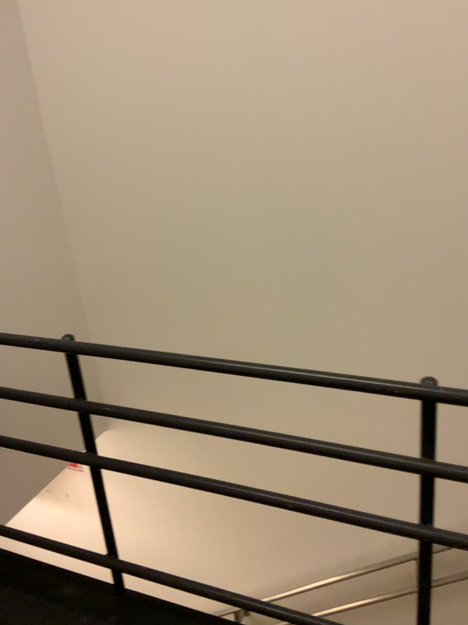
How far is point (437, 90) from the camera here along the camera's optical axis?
211 cm

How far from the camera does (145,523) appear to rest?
3840 millimetres

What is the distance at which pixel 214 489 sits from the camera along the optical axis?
1.51 m

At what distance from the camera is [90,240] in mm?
3062

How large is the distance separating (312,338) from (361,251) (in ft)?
1.57

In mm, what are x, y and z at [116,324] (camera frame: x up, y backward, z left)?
(-61, -3207, 613)

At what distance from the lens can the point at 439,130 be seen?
2.16m

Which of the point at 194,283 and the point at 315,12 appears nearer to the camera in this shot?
the point at 315,12

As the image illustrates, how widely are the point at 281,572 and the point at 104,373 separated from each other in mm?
1524

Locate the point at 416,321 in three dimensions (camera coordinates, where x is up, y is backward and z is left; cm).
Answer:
(-4, -250, -75)

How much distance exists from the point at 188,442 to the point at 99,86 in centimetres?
185

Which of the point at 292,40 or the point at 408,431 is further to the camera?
the point at 408,431

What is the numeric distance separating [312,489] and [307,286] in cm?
104

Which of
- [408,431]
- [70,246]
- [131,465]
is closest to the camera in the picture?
[131,465]

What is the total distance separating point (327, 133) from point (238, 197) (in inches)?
19.1

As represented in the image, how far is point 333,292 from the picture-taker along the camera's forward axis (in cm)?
261

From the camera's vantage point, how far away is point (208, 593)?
6.48 feet

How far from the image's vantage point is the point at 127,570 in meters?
1.90

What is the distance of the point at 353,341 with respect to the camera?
2.66 m

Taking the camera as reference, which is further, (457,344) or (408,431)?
(408,431)

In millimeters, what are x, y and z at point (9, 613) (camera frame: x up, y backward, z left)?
(-925, -1931, 691)

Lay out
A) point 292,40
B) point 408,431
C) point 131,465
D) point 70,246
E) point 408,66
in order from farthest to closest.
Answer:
1. point 70,246
2. point 408,431
3. point 292,40
4. point 408,66
5. point 131,465

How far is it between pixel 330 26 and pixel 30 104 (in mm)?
1425
